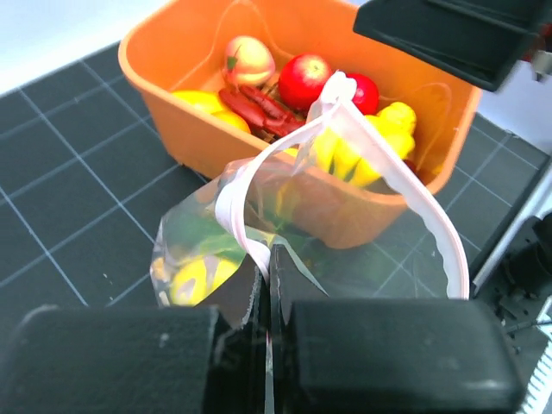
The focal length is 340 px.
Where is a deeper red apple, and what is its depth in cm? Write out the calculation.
Pixel: (304, 77)
Edges: (287, 105), (315, 55)
Size in the image = √((315 - 287)² + (105 - 55)²) = 57 px
True size ≈ 7.9 cm
Depth = focal length · true size / size in the image = 340 · 7.9 / 57 = 47.1 cm
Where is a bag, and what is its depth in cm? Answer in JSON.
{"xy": [376, 237], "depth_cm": 22.0}
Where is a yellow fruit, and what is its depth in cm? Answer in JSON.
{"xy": [208, 103], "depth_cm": 45.1}
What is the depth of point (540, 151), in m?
0.576
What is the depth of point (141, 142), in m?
0.513
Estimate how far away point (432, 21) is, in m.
0.154
